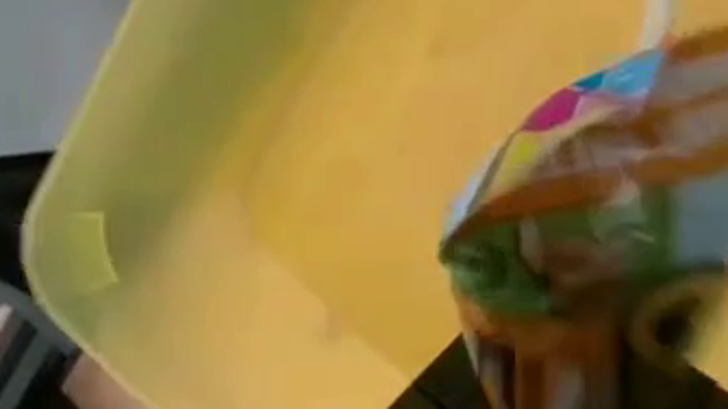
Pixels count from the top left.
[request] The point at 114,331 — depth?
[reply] Around 0.243 meters.
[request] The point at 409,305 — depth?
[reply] Around 0.215 meters.
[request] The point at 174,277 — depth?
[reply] Around 0.246 meters.
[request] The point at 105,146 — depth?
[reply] Around 0.219 meters.
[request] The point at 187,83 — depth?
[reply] Around 0.215 meters.
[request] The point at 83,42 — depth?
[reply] Around 1.343 meters.
